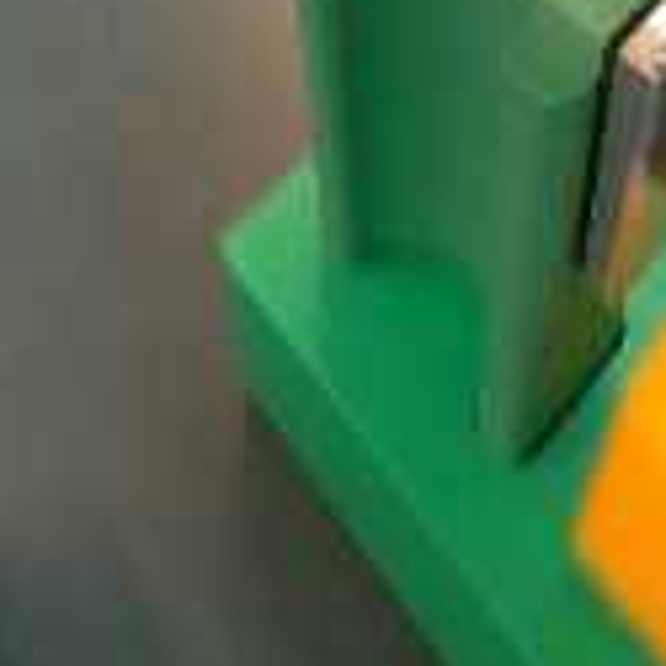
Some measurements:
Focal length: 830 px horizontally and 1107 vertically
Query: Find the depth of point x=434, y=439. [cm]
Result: 16.8 centimetres
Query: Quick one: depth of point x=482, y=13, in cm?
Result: 13.5 centimetres
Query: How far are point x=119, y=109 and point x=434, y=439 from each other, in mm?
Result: 153 millimetres
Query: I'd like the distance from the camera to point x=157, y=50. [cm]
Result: 28.2 centimetres
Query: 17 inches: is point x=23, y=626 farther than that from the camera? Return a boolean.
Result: False
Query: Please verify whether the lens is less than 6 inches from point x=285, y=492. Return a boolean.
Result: False
